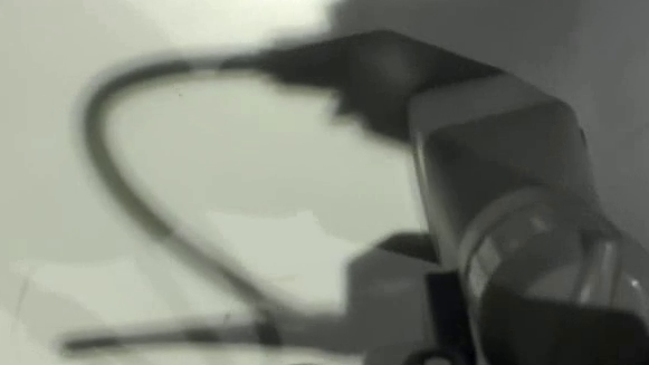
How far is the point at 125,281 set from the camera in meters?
0.26

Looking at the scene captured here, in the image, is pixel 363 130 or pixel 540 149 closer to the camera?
pixel 540 149

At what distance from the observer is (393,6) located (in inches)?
9.16

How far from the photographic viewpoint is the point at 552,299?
5.52 inches

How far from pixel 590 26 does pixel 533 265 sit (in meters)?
0.11

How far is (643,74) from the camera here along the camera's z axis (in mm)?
229

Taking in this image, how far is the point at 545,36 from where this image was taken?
0.754ft

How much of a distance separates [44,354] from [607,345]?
7.62 inches

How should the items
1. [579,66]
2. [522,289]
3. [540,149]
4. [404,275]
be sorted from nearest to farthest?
[522,289] → [540,149] → [579,66] → [404,275]

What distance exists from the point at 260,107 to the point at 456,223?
8.8 cm

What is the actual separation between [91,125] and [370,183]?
0.278 ft

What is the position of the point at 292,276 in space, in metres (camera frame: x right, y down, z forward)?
(-0.010, 0.029, 0.256)

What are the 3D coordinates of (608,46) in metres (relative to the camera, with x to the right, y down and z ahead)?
(0.081, -0.039, 0.229)

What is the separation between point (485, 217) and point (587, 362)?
0.116 feet

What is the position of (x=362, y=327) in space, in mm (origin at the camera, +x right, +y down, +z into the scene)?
(12, 46, 257)

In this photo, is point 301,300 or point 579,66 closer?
point 579,66

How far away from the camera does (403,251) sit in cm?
25.0

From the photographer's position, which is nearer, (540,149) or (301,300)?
(540,149)

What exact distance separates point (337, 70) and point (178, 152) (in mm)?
54

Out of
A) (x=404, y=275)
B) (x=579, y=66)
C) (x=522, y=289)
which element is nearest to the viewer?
(x=522, y=289)

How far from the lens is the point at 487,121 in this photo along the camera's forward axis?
0.676 feet

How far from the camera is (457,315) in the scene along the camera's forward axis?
0.14m

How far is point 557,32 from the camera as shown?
0.23 metres
